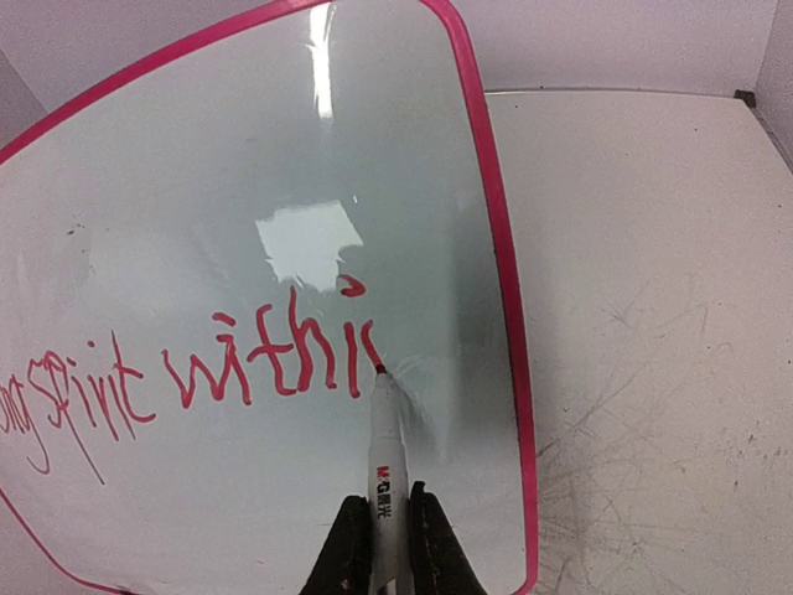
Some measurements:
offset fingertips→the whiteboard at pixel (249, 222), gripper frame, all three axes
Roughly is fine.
left by 5 centimetres, up by 5 centimetres, forward by 7 centimetres
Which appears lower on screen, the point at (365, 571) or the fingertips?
the point at (365, 571)
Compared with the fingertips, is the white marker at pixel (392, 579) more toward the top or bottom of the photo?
bottom
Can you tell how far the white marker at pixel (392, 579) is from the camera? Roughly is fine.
7 centimetres
